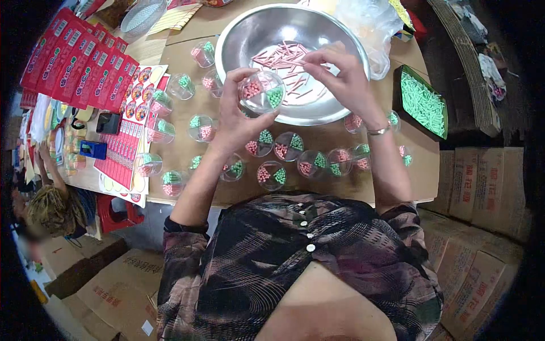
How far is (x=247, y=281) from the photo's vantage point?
0.160 metres

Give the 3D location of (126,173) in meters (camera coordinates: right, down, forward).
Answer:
(-0.465, 0.011, 0.417)

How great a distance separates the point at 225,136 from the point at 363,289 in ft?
0.892

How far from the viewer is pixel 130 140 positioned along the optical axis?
0.421 m

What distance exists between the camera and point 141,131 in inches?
16.26

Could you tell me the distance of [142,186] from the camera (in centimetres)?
42.8

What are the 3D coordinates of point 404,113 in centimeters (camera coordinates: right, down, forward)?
(40.2, -17.0, 39.5)

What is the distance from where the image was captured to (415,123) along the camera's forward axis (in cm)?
40.2

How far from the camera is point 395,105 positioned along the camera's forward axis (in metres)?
0.413

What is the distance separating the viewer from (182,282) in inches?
6.87

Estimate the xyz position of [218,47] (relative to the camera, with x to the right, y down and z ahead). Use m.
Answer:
(-0.122, -0.277, 0.313)

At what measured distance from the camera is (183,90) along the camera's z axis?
403mm

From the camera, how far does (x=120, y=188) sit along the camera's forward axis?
43.0 centimetres
